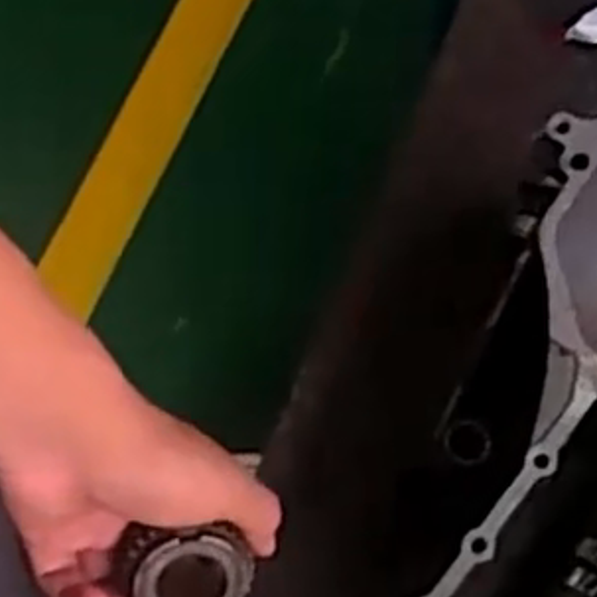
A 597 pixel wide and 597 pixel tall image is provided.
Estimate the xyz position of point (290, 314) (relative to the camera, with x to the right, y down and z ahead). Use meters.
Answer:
(-0.008, 0.017, 1.350)

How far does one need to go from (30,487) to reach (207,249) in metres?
0.984

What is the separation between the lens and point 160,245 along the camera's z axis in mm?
1498

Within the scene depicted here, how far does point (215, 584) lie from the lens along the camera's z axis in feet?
1.869

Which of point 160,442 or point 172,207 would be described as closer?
point 160,442

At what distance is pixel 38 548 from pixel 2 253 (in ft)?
0.506

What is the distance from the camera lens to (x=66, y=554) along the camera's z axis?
21.89 inches

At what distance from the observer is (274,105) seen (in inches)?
62.32

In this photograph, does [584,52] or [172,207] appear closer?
[584,52]

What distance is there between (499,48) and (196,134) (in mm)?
787

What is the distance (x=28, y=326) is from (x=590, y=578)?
0.335 meters

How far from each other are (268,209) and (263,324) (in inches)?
6.48

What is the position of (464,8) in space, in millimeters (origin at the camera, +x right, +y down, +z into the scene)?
(110, -192, 853)

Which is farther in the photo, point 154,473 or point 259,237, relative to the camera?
point 259,237

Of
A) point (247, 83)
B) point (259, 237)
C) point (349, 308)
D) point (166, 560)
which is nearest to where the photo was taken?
point (166, 560)

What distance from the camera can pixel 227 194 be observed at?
151.0 cm

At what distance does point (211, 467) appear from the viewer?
51.0cm

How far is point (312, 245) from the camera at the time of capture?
4.630ft

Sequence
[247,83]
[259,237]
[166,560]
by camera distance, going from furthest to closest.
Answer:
[247,83] > [259,237] > [166,560]

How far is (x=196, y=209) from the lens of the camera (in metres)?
1.509

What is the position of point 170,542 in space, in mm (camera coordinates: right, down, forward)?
(-55, 104, 543)

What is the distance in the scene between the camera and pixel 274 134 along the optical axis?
5.084ft

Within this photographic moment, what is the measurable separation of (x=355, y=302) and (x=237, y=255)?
0.671m
